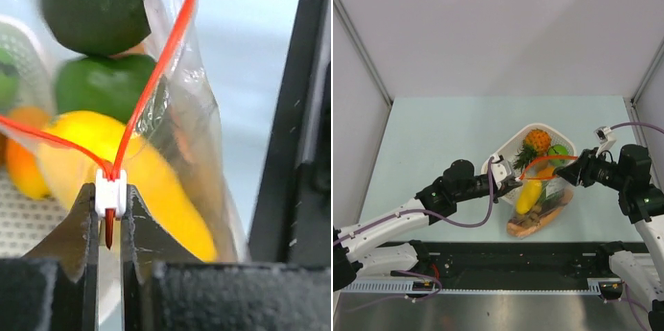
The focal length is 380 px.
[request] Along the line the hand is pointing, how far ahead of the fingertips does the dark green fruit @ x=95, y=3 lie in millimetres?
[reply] ~122 mm.
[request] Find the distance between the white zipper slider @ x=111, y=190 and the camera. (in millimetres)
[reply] ~123 mm.
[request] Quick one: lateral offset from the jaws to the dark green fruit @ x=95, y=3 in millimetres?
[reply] Left: 10 mm.
